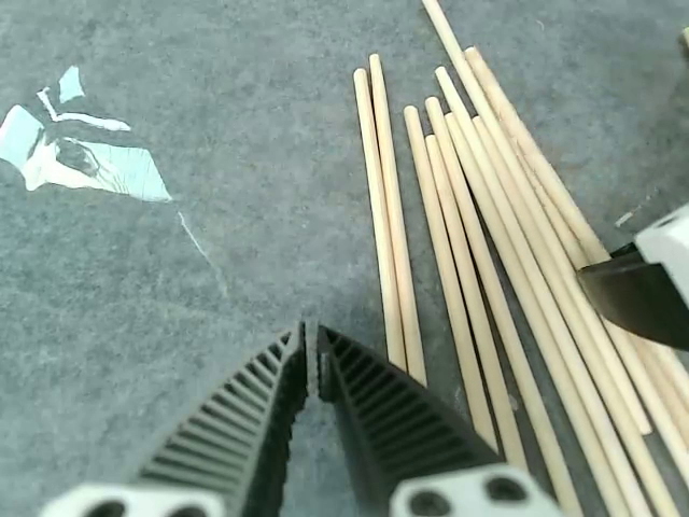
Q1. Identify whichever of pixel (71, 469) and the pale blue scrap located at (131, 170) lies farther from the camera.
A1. the pale blue scrap located at (131, 170)

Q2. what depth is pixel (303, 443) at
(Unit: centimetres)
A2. 15.7 centimetres

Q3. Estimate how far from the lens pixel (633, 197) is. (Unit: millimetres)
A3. 190 millimetres

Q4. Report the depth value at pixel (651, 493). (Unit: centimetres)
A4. 15.0 centimetres

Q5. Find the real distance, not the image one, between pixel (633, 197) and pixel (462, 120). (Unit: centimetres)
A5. 7.3 centimetres

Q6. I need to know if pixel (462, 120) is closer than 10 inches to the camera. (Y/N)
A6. Y

